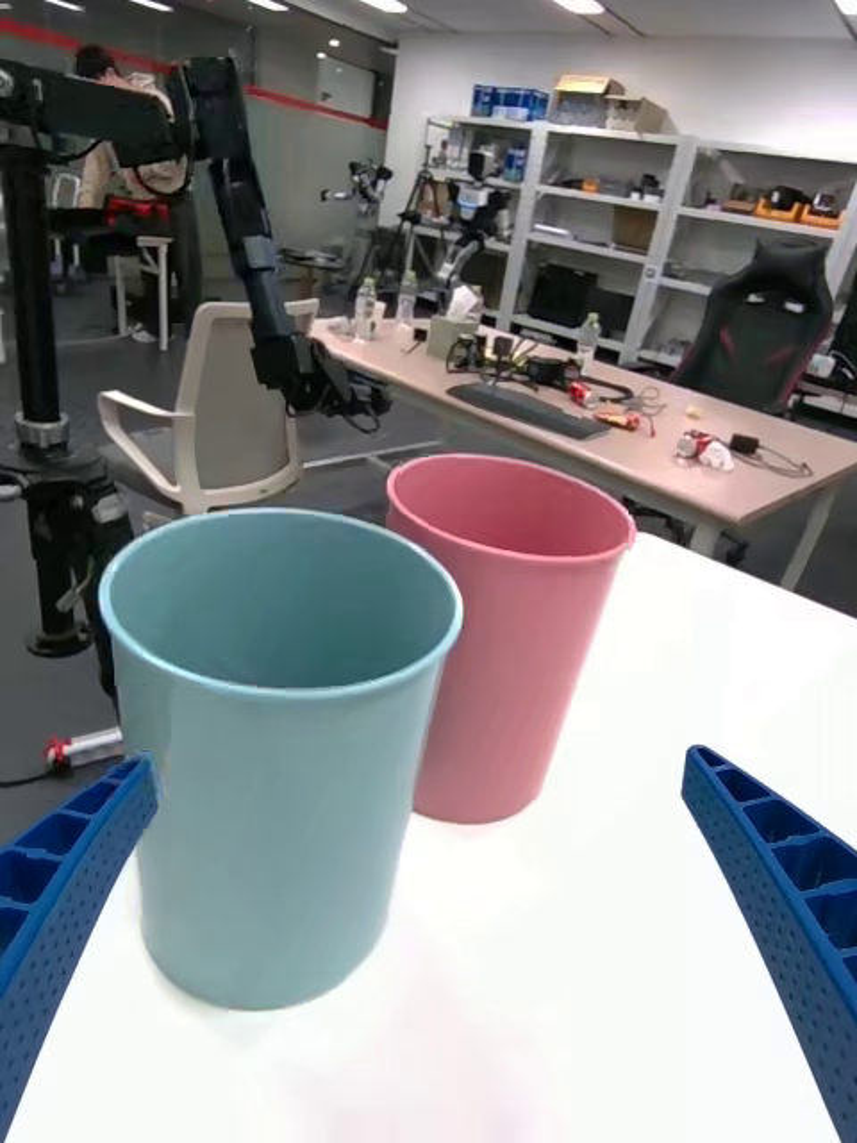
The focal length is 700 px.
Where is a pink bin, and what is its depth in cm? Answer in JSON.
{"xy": [534, 568], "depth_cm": 39.1}
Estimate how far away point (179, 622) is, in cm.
37.6
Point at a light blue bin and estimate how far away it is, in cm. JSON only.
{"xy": [284, 708], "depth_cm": 26.1}
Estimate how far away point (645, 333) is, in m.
6.688
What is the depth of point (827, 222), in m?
5.562
